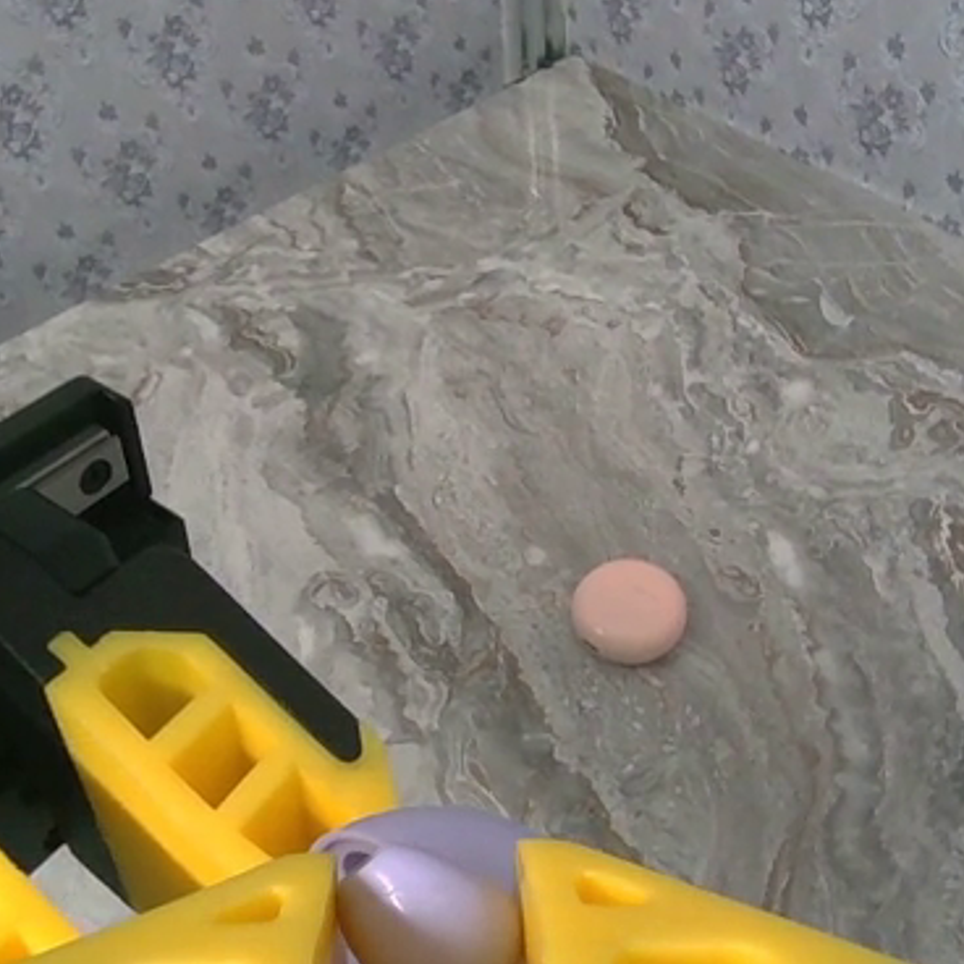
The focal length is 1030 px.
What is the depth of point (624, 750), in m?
0.421
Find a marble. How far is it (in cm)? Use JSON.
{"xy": [580, 331], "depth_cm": 59.1}
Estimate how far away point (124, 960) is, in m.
0.071
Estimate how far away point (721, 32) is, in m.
0.701
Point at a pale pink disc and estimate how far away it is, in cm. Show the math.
Location: (627, 606)
Opposite edges: (591, 571), (669, 649)
Span in pixels = √((669 - 591)² + (649 - 571)²) = 110 px
Physical span ≈ 4.8 cm
Depth = focal length × physical span / span in pixels = 1030 × 4.8 / 110 = 44.9 cm
